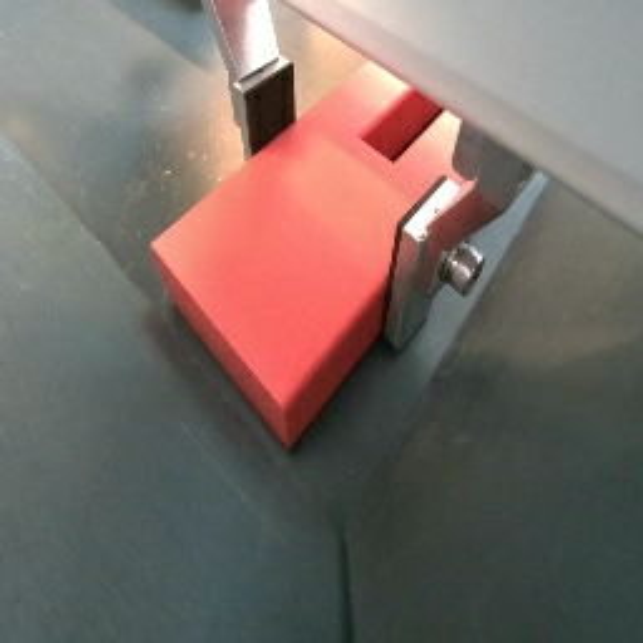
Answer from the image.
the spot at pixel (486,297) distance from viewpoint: 5.2 inches.
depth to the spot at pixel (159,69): 8.3 inches.
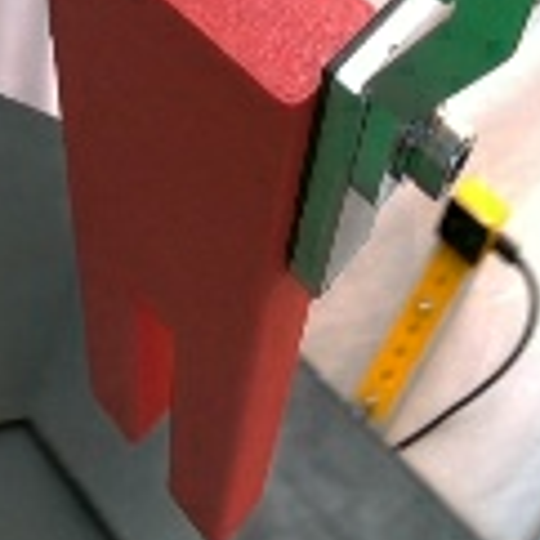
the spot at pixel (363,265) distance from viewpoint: 28.0 inches.
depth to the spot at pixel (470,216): 24.2 inches.
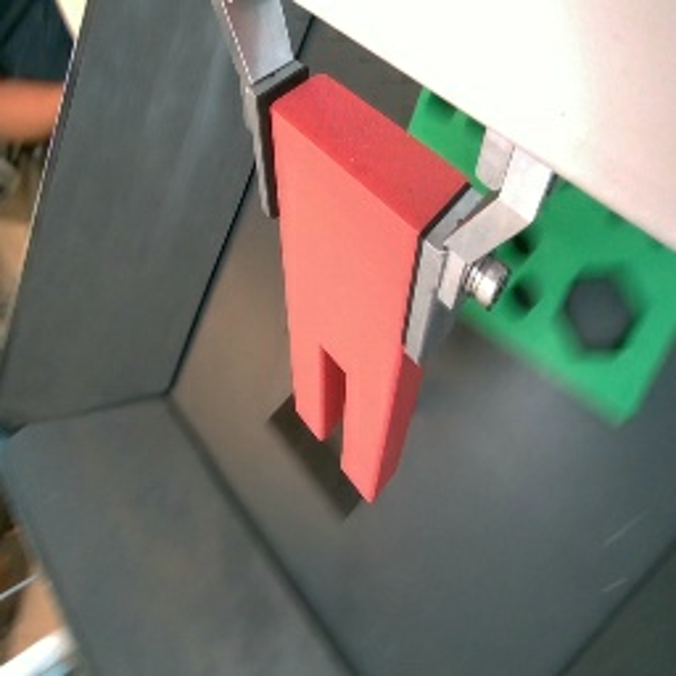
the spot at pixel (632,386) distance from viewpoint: 11.3 inches.
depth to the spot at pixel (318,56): 18.3 inches.
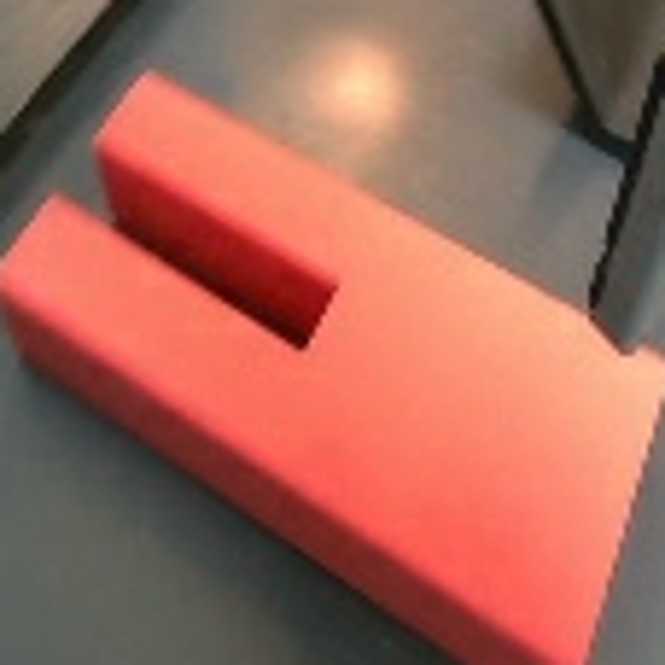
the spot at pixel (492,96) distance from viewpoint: 11.0 inches.
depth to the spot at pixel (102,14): 11.2 inches.
